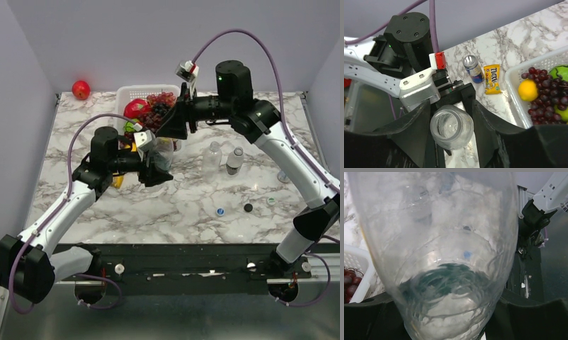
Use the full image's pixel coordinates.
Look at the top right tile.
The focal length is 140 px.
Q: What's the camera's distance to the yellow candy pack at (x=492, y=78)? In centimetres, please. Round it.
A: Roughly 54 cm.
Q: What's the camera's distance to the drink can at (x=473, y=68)? In centimetres, please. Round it.
A: Roughly 47 cm.
Q: hmm, the yellow candy pack at (x=492, y=78)... left of my hand or right?
A: Right.
Q: Operator check: the drink can at (x=473, y=68) left or right of TCP?
A: Right.
